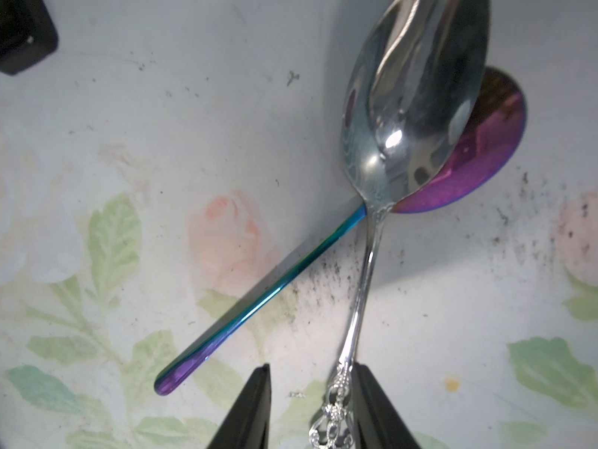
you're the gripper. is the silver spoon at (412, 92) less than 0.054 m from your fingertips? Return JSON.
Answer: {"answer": false}
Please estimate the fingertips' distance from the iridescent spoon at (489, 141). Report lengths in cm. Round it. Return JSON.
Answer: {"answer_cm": 10}
